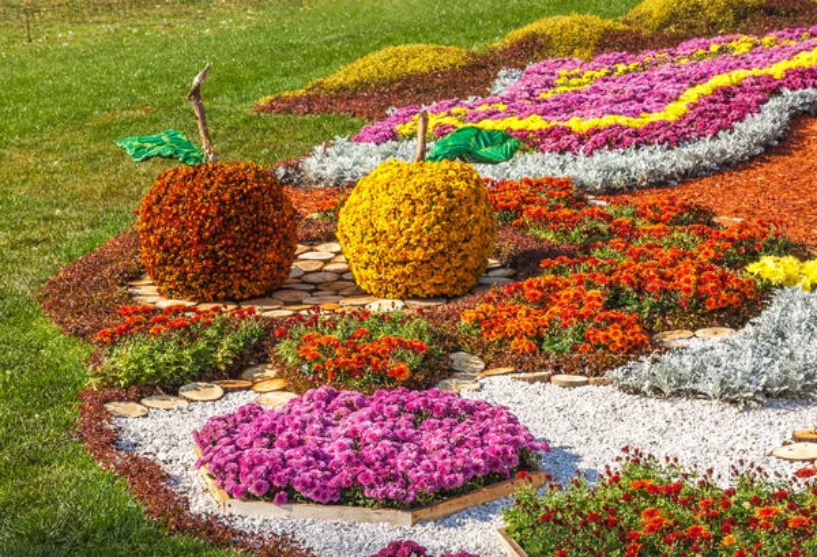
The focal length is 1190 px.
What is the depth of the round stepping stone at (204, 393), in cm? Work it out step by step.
Edge pixels: (178, 392), (224, 392)
Real size ≈ 29.2 cm
Size in pixels = 224 − 178 = 46 px
Distance from the camera = focal length × real size / size in pixels = 1190 × 29.2 / 46 = 755.4 cm
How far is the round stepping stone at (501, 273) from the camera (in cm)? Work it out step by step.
Edge pixels: (486, 272), (515, 272)
Real size ≈ 23.8 cm
Size in pixels = 515 − 486 = 29 px
Distance from the camera = focal length × real size / size in pixels = 1190 × 23.8 / 29 = 976.6 cm
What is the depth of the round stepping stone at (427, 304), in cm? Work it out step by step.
Edge pixels: (404, 304), (445, 303)
Real size ≈ 31.3 cm
Size in pixels = √((445 − 404)² + (304 − 303)²) = 41 px
Distance from the camera = focal length × real size / size in pixels = 1190 × 31.3 / 41 = 908.5 cm
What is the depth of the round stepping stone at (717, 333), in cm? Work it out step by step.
Edge pixels: (694, 333), (735, 331)
Real size ≈ 28.5 cm
Size in pixels = √((735 − 694)² + (333 − 331)²) = 41 px
Distance from the camera = focal length × real size / size in pixels = 1190 × 28.5 / 41 = 827.2 cm
